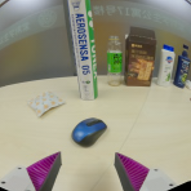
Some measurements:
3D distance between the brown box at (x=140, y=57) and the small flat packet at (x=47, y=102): 38.3 cm.
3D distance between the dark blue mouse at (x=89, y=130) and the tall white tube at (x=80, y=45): 22.9 cm.
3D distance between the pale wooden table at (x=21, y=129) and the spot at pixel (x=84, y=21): 37.2 cm.
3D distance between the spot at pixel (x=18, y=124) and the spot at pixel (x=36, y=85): 28.5 cm.
